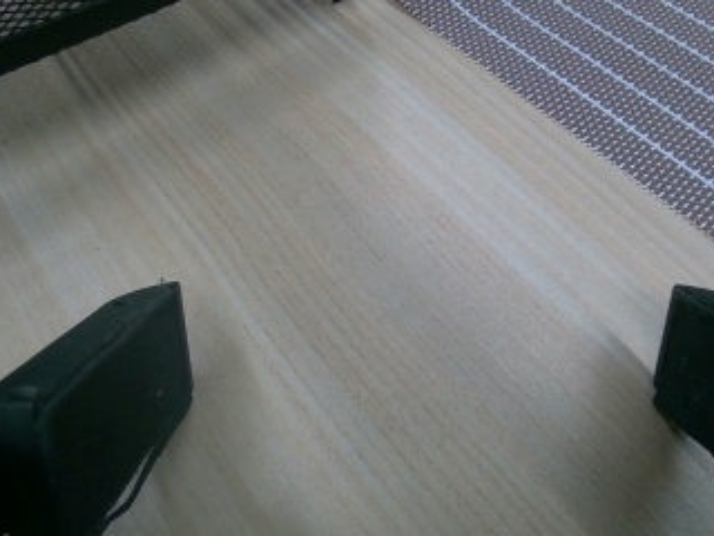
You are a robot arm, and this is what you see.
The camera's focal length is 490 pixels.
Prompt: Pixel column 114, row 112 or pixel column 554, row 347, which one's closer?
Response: Pixel column 554, row 347 is nearer.

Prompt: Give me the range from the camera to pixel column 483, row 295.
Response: Approximately 10.5 centimeters.

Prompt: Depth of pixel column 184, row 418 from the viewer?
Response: Roughly 9.6 centimeters.

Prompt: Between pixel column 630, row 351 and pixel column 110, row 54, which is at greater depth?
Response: I'd go with pixel column 110, row 54.

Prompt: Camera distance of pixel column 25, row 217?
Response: The camera is 12.0 centimeters from pixel column 25, row 217.

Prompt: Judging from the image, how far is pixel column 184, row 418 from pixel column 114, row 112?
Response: I get 8.7 centimeters.

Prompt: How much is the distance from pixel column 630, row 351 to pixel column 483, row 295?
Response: Around 3.2 centimeters, point to point.

